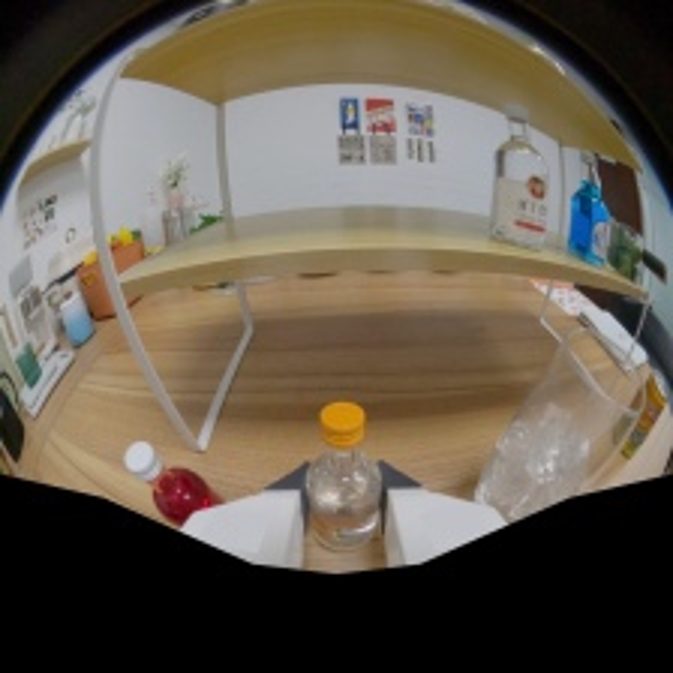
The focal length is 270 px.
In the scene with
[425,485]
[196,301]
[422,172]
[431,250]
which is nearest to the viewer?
[431,250]

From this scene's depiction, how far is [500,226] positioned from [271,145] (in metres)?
1.918

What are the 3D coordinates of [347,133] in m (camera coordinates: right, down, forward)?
(0.071, -1.413, 1.394)

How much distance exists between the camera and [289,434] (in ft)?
0.700

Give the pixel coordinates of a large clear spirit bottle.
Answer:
[524,187]

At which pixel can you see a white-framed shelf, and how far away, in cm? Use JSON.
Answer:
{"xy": [362, 247], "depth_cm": 10.3}

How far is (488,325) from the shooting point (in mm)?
343

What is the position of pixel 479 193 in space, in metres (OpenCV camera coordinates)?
(1.111, -1.129, 1.588)

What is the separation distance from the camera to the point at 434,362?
11.17 inches

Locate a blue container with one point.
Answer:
(587, 217)

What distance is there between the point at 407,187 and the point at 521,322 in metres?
1.665

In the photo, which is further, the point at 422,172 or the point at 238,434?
the point at 422,172

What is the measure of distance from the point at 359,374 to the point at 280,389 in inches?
3.26

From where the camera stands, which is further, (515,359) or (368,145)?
(368,145)

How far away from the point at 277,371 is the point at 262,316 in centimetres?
13.6

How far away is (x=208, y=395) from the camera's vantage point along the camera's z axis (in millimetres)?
253

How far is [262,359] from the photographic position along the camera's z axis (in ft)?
0.993

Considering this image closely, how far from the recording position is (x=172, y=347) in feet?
1.097

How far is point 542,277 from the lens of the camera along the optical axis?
106 millimetres

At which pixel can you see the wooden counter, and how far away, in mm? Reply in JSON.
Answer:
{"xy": [407, 377], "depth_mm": 267}

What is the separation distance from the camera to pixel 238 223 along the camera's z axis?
218mm

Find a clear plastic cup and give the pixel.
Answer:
[533,452]
